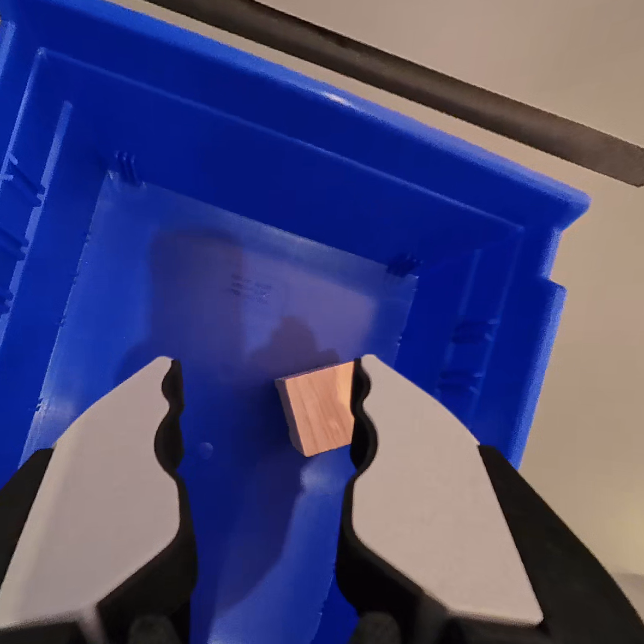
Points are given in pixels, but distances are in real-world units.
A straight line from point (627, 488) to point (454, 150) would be 25.6 cm long.
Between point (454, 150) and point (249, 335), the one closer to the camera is point (454, 150).
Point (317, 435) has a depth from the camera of 20.6 cm.
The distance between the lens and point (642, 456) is 30.0 cm.
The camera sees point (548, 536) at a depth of 7.4 cm.
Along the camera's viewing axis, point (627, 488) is 29.4 cm out.
